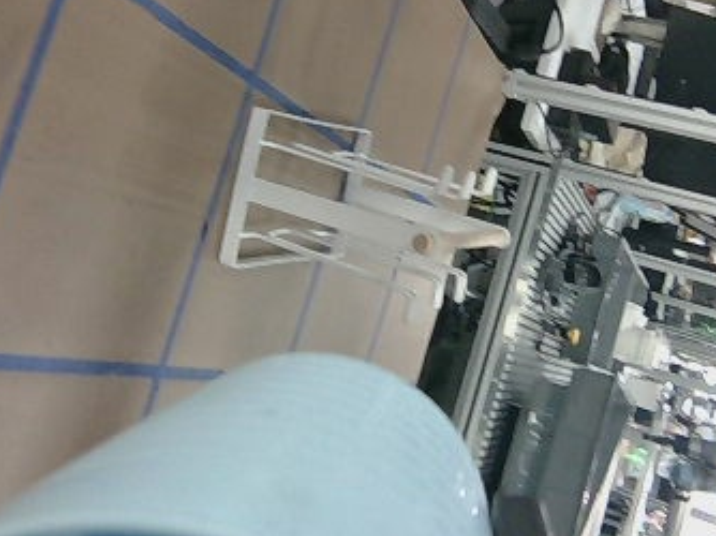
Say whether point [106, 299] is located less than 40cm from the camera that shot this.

No.

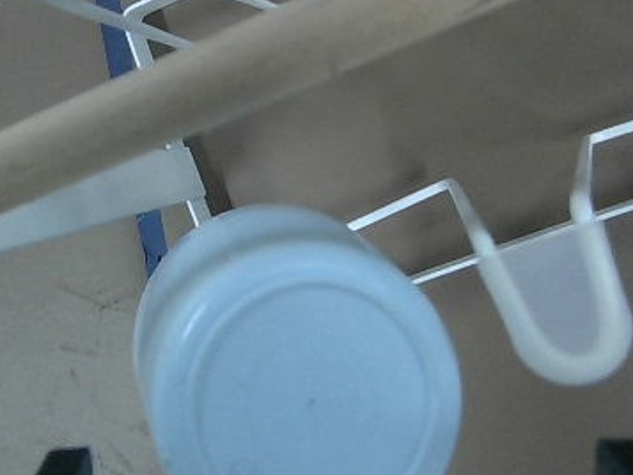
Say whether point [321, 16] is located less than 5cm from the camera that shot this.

No.

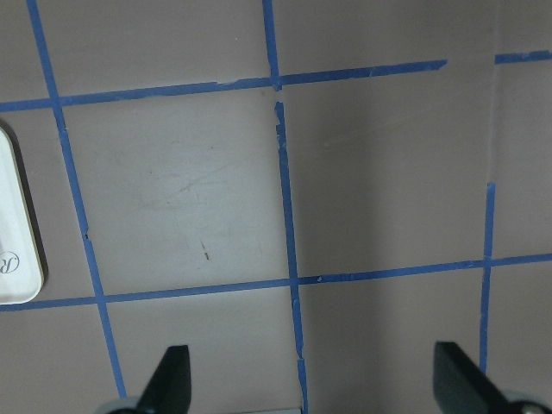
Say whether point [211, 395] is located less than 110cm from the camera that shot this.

Yes.

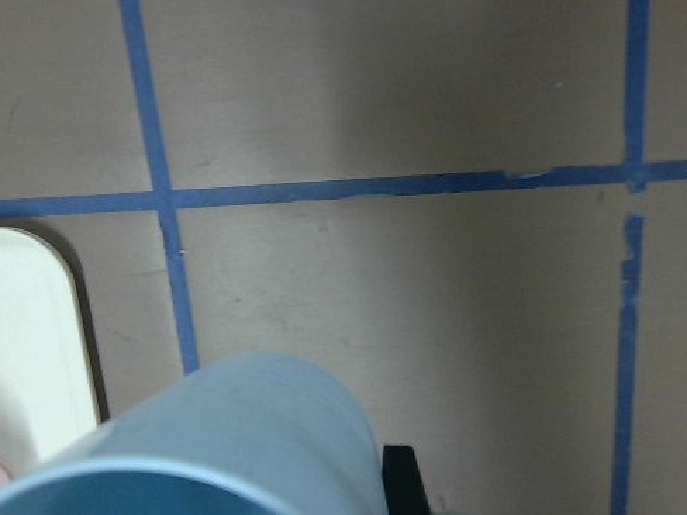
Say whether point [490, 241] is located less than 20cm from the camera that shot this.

No.

